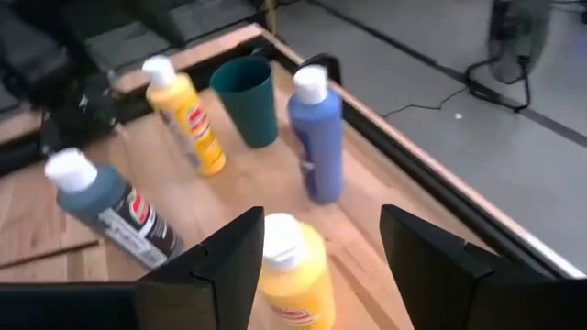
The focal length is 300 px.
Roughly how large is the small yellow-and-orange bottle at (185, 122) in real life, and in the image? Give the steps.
Real size ~ 16.4 cm
Edge pixels: (152, 56), (211, 174)
Size in pixels = sqrt((211 - 152)**2 + (174 - 56)**2) = 132 px
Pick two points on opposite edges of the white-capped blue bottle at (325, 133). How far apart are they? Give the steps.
Real size ~ 4.6 cm
Edge pixels: (296, 135), (342, 133)
Size in pixels = sqrt((342 - 296)**2 + (135 - 133)**2) = 46 px
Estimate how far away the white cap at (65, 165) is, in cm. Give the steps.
Real size ~ 3.4 cm
Edge pixels: (54, 154), (86, 187)
Size in pixels = sqrt((86 - 54)**2 + (187 - 154)**2) = 46 px
Depth = focal length * real size / size in pixels = 300 * 3.4 / 46 = 22.2 cm
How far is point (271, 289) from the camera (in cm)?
17.0
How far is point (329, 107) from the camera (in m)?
0.263
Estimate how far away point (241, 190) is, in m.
0.392
